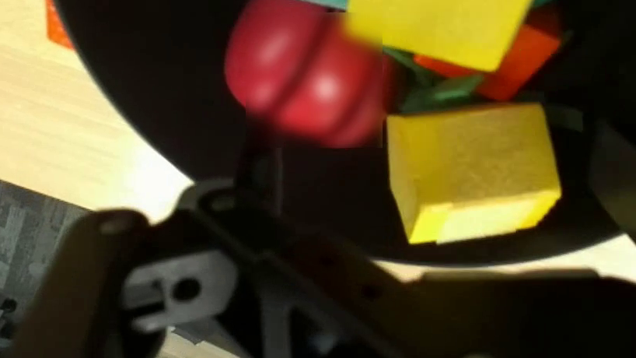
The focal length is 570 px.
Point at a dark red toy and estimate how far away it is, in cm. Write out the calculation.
Position in the image: (281, 79)
Edges: (290, 133), (327, 11)
Span in the image = sqrt((327 - 290)^2 + (133 - 11)^2) = 127 px
Real span: about 3.6 cm
Depth = focal length * real span / span in the image = 570 * 3.6 / 127 = 16.2 cm
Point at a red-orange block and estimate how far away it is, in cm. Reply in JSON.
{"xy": [536, 40], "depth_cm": 15.8}
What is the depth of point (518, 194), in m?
0.157
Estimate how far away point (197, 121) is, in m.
0.188
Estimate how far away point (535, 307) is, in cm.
8.7
